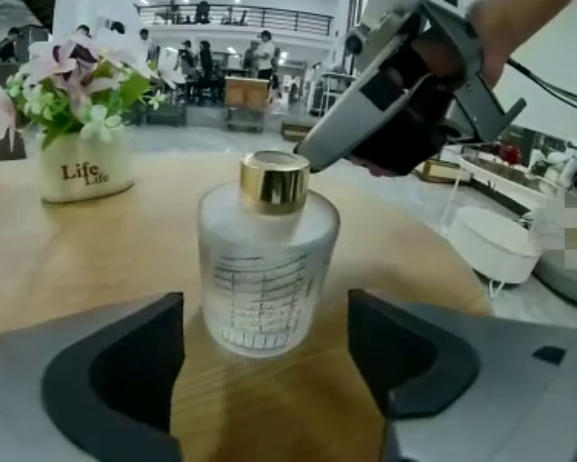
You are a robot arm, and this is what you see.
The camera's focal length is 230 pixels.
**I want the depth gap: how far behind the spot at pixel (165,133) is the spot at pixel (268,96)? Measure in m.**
0.4 metres

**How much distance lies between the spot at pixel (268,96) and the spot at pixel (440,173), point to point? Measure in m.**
2.3 metres

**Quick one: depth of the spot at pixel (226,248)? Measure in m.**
0.1 metres

